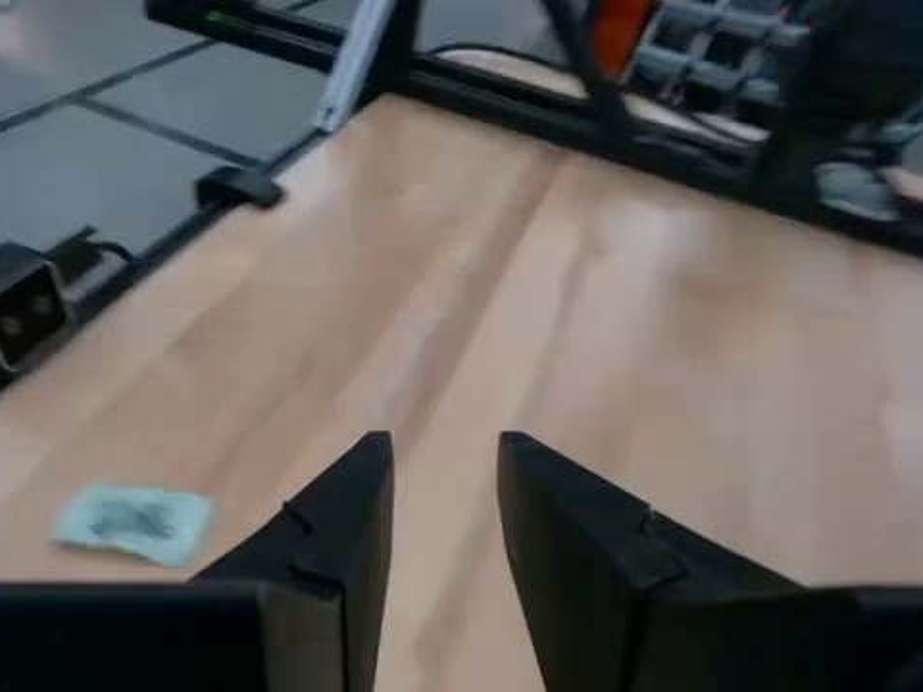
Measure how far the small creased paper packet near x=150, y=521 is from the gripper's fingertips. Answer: The small creased paper packet near x=150, y=521 is 7.2 in away.
